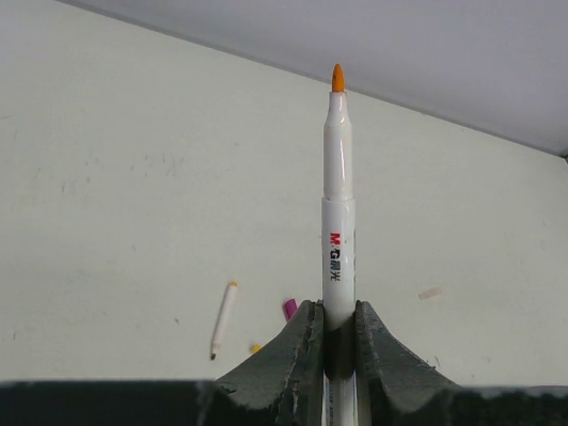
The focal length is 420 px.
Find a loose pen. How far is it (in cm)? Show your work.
Location: (223, 318)
Edges: (212, 360), (233, 280)
Apparent span = √((233 - 212)² + (360 - 280)²) = 83 px
True span ≈ 8.9 cm
Depth = focal length · true span / apparent span = 420 · 8.9 / 83 = 45.0 cm
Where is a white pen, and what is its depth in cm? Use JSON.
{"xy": [337, 203], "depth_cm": 12.2}
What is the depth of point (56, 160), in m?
0.444
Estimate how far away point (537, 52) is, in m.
0.721
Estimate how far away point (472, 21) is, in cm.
65.6
